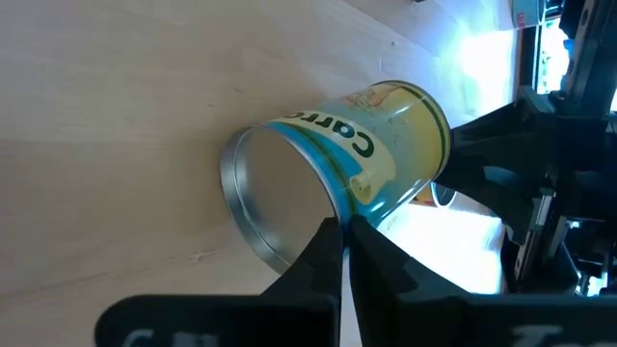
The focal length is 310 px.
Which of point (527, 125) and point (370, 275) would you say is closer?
point (370, 275)

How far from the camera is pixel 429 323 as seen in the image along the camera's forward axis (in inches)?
1.73

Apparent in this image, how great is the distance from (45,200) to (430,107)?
0.16 m

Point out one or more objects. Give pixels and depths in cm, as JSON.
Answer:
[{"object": "yellow-and-blue can", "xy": [337, 164], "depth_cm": 10.6}]

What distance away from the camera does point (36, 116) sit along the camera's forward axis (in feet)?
0.31

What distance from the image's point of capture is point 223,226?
141mm

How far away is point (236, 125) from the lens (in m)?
0.14

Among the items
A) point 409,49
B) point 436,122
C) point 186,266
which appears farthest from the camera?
point 409,49

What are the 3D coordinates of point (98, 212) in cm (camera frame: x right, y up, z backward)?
(-7.3, -1.2, -10.7)

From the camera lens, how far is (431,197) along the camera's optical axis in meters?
0.24

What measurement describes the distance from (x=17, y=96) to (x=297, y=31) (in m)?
0.12

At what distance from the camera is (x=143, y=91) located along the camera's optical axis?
11.4 centimetres

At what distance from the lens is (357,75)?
0.20 metres

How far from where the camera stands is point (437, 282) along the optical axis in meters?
0.06

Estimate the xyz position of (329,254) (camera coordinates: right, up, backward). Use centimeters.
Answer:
(0.4, -1.9, -7.5)

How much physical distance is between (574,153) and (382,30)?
135 mm

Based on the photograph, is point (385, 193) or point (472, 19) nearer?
point (385, 193)

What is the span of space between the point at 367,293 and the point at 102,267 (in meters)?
0.09
